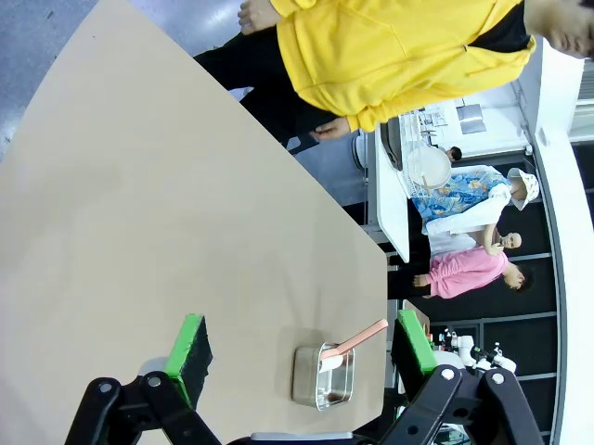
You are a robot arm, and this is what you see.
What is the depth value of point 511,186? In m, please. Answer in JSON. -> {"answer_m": 1.794}
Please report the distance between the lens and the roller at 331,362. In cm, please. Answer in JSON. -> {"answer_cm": 61.1}
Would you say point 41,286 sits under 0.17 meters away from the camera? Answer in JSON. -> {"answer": false}
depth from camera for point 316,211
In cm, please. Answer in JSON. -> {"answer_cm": 72.7}
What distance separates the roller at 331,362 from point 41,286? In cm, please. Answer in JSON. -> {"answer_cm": 52.2}
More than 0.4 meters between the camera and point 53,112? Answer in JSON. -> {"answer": false}
